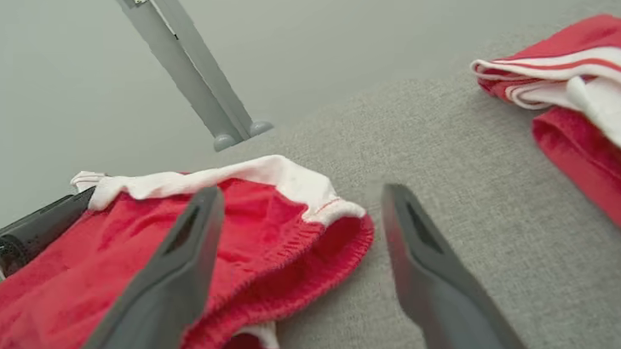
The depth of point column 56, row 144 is 26.9 in.
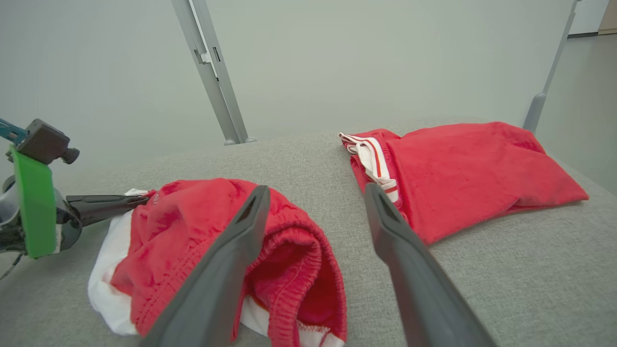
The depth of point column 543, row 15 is 23.1 in.
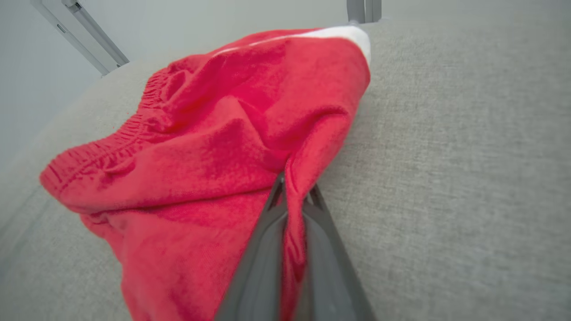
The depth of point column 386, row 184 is 4.5 in.
